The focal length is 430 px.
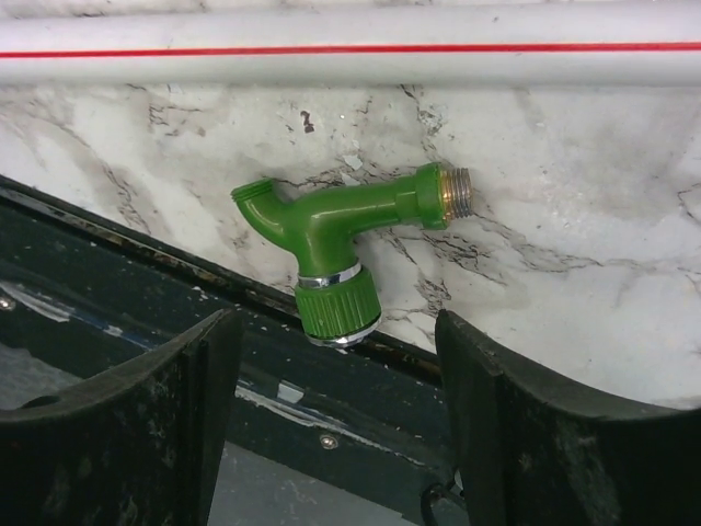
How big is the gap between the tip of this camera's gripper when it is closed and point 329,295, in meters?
0.041

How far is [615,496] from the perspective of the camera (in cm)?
5.2

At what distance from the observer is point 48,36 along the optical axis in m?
0.176

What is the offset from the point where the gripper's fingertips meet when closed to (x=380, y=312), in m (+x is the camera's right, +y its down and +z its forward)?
(0.018, 0.003, 0.055)

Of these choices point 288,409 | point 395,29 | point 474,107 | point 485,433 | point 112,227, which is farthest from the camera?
point 288,409

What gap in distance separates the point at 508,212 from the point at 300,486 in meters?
0.252

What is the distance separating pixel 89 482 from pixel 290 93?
0.161 m

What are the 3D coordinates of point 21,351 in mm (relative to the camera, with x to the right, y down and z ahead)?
(-250, 64, 319)

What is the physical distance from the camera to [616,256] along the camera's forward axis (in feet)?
0.611

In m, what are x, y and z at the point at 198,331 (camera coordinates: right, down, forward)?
(-0.044, 0.019, 0.122)

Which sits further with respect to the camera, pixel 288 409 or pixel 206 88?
pixel 288 409

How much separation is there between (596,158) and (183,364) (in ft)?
0.546

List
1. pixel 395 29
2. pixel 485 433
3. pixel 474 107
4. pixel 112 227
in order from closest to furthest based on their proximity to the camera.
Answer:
1. pixel 485 433
2. pixel 395 29
3. pixel 474 107
4. pixel 112 227

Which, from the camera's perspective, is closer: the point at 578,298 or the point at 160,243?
the point at 578,298

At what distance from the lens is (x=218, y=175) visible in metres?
0.212

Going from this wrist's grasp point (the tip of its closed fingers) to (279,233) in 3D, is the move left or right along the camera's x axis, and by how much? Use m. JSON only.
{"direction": "left", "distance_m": 0.028}

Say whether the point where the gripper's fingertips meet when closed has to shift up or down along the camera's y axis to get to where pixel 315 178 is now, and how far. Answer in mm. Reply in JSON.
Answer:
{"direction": "up", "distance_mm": 60}

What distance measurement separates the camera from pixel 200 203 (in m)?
0.222

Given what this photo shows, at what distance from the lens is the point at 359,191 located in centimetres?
18.2

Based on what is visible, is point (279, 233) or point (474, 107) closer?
point (474, 107)

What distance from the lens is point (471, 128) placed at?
6.87 inches

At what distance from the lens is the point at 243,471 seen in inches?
12.85

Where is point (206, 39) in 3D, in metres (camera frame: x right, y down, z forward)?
(-0.056, -0.086, 0.161)

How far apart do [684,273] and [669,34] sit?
0.334 feet

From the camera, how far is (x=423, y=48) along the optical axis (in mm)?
144

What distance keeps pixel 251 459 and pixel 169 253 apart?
0.170 meters

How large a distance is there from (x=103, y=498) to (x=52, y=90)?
0.217 metres
